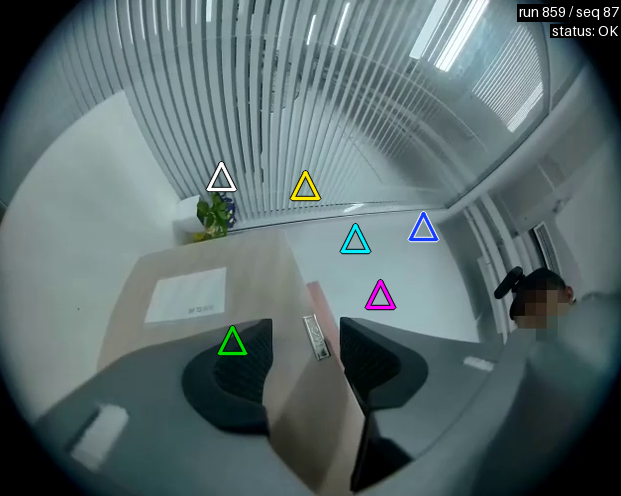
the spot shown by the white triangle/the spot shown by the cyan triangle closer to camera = the spot shown by the white triangle
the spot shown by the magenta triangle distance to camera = 87.3 cm
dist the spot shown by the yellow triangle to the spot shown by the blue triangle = 132.9 cm
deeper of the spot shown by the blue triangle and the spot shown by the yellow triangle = the spot shown by the blue triangle
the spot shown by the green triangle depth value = 6.5 cm
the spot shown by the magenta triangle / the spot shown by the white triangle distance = 98.9 cm
